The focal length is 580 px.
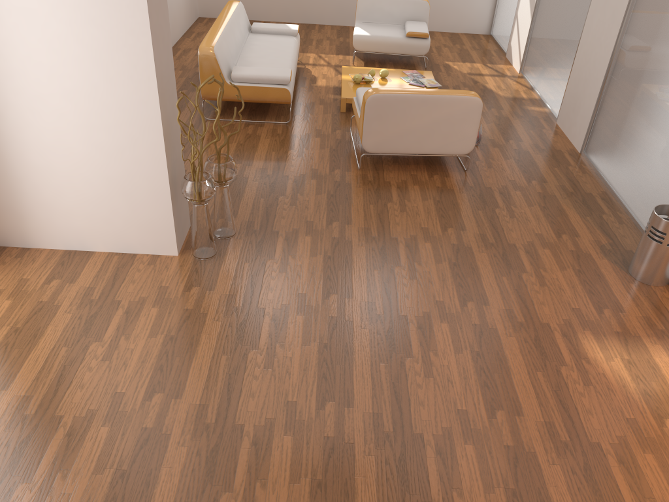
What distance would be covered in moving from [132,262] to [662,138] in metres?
3.59

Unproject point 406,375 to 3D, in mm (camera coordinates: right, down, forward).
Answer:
(359, 619, 2883)

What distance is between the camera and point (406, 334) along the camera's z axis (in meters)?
3.13

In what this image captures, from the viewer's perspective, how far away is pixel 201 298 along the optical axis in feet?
10.8

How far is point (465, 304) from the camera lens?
11.0 feet

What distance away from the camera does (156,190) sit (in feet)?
11.0

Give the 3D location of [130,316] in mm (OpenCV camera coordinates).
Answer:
(-1103, 351, 3131)

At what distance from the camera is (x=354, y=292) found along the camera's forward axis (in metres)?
3.40

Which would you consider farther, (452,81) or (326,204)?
(452,81)

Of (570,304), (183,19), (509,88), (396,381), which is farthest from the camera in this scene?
(183,19)

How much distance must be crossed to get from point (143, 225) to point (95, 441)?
1.40 m

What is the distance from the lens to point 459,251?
12.5 ft

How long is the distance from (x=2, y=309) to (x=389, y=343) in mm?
2084

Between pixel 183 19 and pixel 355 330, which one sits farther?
pixel 183 19

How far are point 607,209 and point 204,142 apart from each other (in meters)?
3.30

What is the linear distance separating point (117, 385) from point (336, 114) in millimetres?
3673

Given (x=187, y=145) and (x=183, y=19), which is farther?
(x=183, y=19)

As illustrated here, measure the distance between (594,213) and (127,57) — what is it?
338 cm

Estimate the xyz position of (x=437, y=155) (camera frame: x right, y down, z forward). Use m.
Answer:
(0.82, -0.77, 4.64)

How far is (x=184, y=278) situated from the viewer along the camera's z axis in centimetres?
342

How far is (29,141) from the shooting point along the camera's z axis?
3182 millimetres

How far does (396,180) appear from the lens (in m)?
4.60

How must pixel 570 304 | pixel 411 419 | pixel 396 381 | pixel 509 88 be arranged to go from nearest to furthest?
pixel 411 419
pixel 396 381
pixel 570 304
pixel 509 88
